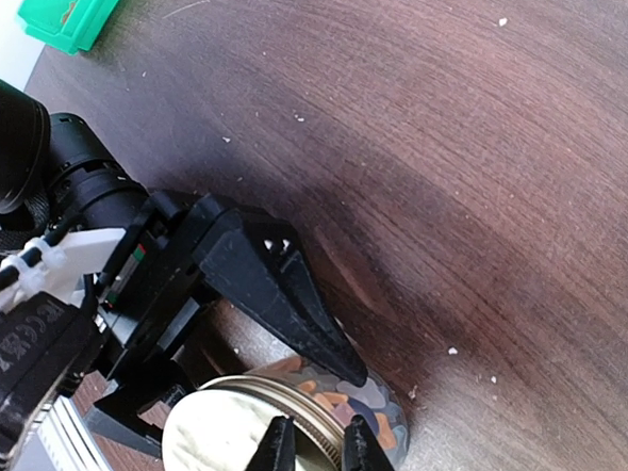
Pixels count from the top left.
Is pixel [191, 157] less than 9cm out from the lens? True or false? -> False.
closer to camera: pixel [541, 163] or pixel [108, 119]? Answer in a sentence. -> Pixel [541, 163] sits closer.
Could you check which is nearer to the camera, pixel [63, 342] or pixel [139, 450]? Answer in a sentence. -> The closer one is pixel [63, 342].
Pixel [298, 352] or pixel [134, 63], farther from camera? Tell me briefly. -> Pixel [134, 63], by depth.
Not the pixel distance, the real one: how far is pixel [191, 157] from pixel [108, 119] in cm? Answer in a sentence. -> It comes to 12.5cm.
